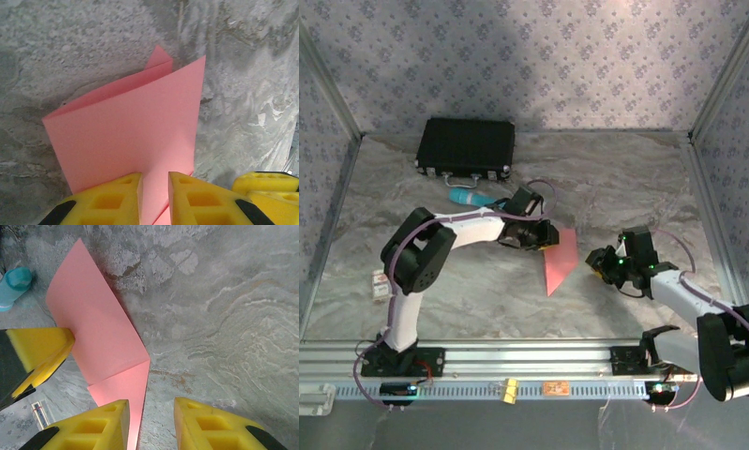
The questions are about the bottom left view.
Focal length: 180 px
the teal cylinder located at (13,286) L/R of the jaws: Left
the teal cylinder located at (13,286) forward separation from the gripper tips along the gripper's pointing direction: 194 millimetres
